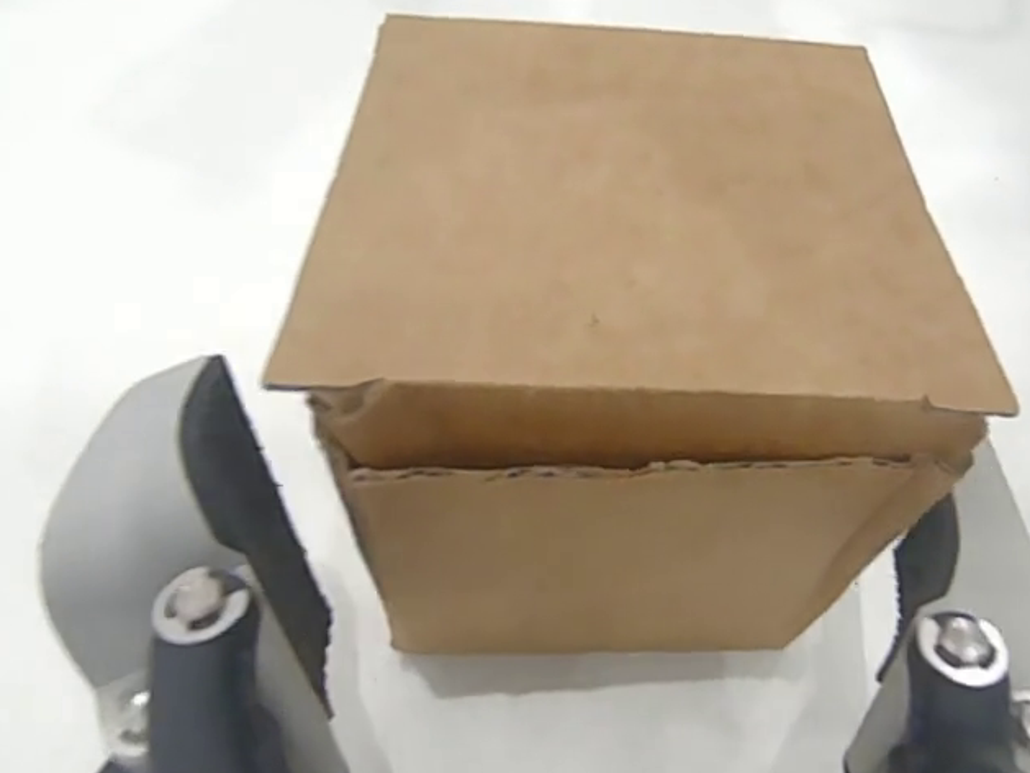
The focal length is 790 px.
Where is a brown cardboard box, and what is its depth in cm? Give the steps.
Position in the image: (631, 338)
Endpoints: (283, 326), (1001, 368)
Apparent size = √((1001 − 283)² + (368 − 326)²) = 719 px
Real size ≈ 7.8 cm
Distance from the camera = focal length × real size ÷ apparent size = 790 × 7.8 ÷ 719 = 8.6 cm
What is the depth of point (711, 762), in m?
0.15
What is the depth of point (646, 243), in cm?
9.4
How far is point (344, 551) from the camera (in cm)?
16.7
